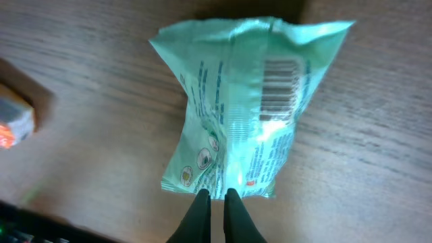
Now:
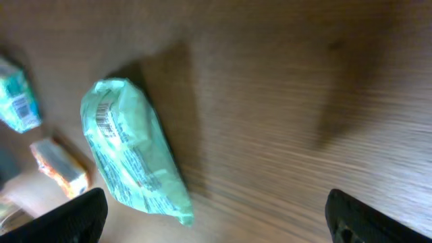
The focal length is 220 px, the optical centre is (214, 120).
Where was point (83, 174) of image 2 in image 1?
[28, 111]
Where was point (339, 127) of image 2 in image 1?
out of view
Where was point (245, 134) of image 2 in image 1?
[381, 36]
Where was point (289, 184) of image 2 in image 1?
[405, 105]
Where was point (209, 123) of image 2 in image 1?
[325, 17]
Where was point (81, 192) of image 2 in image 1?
[23, 139]
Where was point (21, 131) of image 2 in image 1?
out of view
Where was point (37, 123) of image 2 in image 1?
out of view
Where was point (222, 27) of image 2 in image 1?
out of view
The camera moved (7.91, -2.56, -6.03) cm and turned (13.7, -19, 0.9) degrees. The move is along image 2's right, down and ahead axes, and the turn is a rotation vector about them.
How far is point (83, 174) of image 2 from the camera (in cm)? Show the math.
Same point in image 1: (28, 111)
Lens distortion: small
Corrected for the turn = (28, 111) rotated by (-13.7, 19, -0.9) degrees = (127, 163)
Disparity in x = 127 - 83 = 44 px
Pixels from centre = 127 - 214 = -87 px
Depth = (focal length * move right - pixels from centre * move ahead) / disparity = (220 * 7.91 - (-87) * (-6.03)) / 44 = (1740.2 - 524.61) / 44 = 1215.59 / 44 = 27.6 cm
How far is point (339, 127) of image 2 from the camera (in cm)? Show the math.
Same point in image 1: out of view, so can't triangulate
Estimated depth: about 10.1 cm
